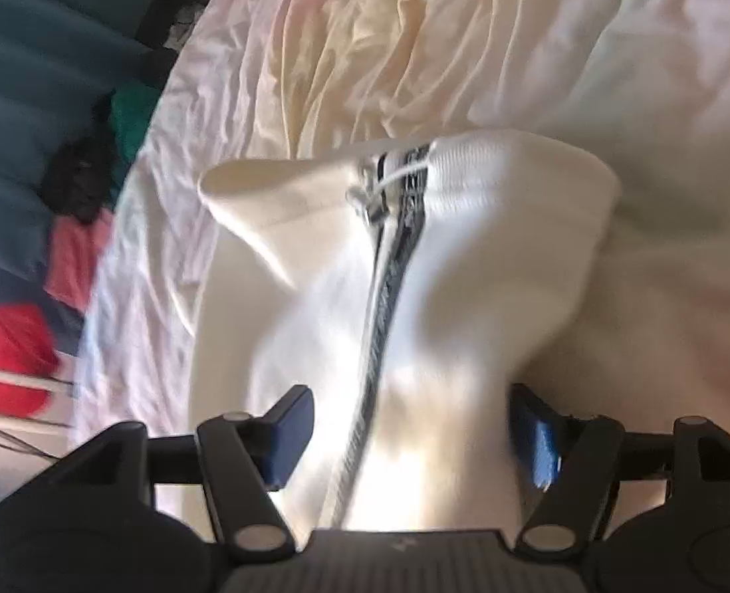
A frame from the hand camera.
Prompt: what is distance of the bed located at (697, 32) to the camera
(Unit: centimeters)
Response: 14.1cm, roughly.

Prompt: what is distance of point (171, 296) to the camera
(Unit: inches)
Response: Approximately 16.5in.

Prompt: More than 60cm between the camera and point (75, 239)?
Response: yes

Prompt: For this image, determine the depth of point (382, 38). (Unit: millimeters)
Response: Roughly 292mm.

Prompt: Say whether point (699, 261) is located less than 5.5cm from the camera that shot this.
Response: no

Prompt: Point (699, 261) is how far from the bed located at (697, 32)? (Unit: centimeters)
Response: About 9.6cm.

